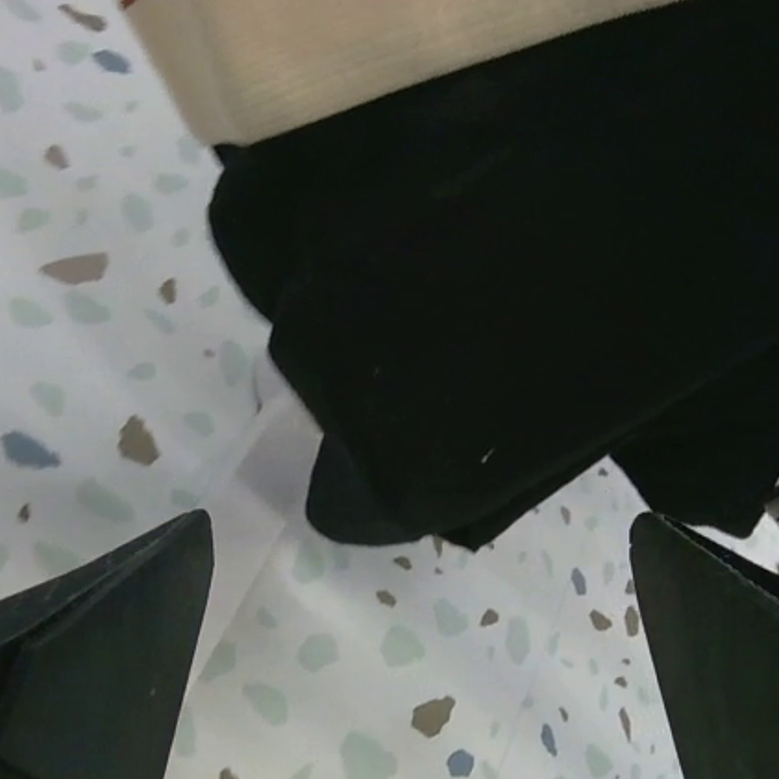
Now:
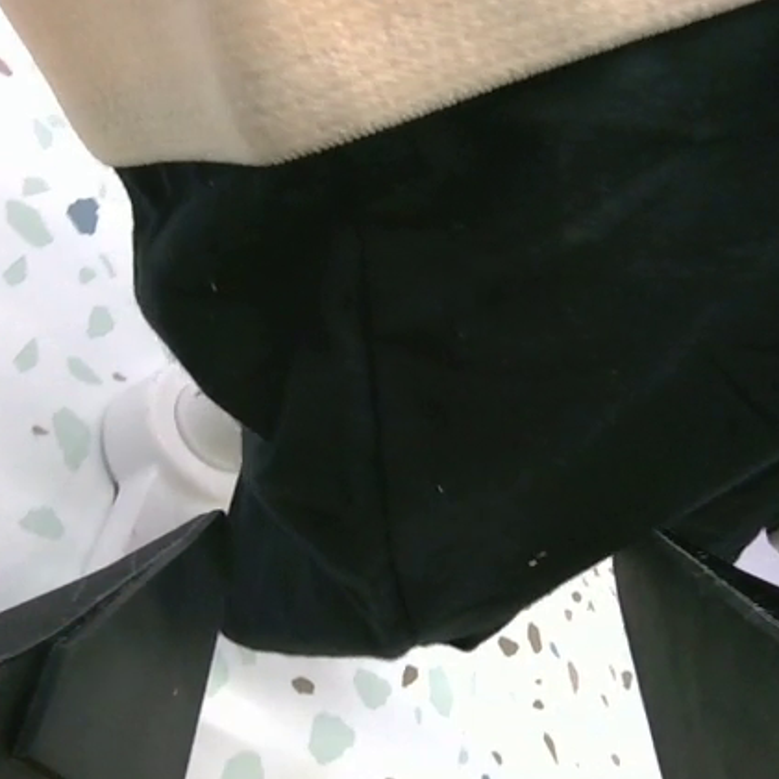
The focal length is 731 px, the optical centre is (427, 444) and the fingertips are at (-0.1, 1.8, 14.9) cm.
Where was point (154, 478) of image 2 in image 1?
[285, 402]
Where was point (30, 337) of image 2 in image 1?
[215, 282]
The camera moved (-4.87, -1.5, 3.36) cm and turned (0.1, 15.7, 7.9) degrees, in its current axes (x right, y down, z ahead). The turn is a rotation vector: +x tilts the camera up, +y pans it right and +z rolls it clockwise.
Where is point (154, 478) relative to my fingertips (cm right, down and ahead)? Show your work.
Match in image 1: (285, 402)
Lens distortion: small
Corrected for the turn = (285, 402) rotated by (-0.1, -15.7, -7.9) degrees = (55, 436)
Disparity in x = 55 − 154 = -99 px
Pixels from centre = 55 − 427 = -372 px
Depth = (focal length × move right − pixels from centre × move ahead) ÷ disparity = (731 × (-4.87) − (-372) × 3.36) ÷ (-99) = (-3559.97 − (-1249.92)) ÷ (-99) = -2310.05 ÷ (-99) = 23.3 cm
Right of the camera = (x − centre x) × depth ÷ focal length = (154 − 427) × 23.3 ÷ 731 = -8.7 cm
Down from the camera = (y − centre y) × depth ÷ focal length = (478 − 444) × 23.3 ÷ 731 = 1.1 cm
From the fingertips = (right, down, depth) − fingertips = (-8.7, 1.1, 23.3) − (-0.1, 1.8, 14.9) = (-8.6, -0.7, 8.4) cm
Between the fingers? no
